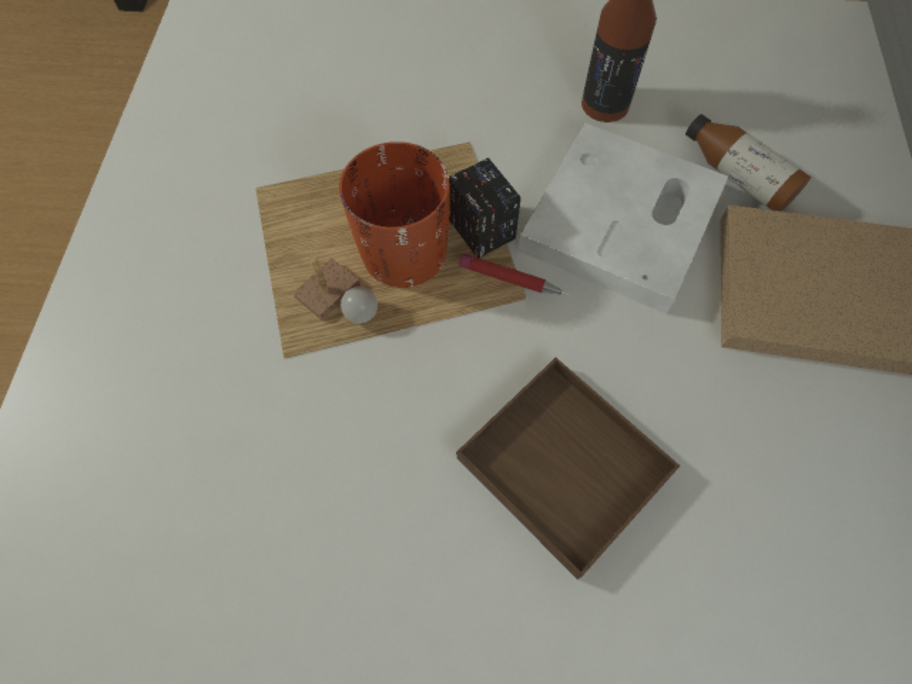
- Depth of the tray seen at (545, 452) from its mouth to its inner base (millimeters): 20mm
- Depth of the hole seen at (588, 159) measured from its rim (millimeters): 4mm
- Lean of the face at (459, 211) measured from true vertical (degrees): 0°
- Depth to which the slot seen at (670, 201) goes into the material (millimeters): 28mm
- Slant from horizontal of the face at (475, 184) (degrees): 0°
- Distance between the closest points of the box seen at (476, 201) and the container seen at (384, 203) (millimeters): 13mm
